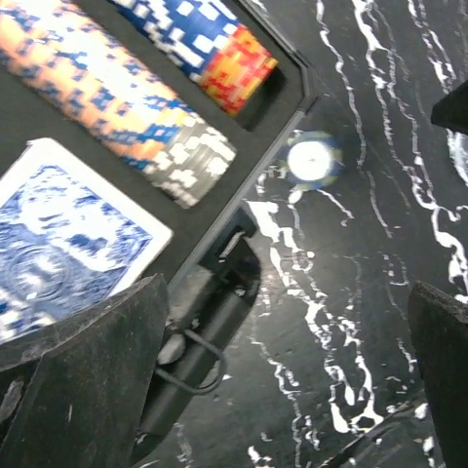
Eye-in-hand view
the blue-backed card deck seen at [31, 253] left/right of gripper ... left
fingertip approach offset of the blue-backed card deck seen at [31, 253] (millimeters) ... 21
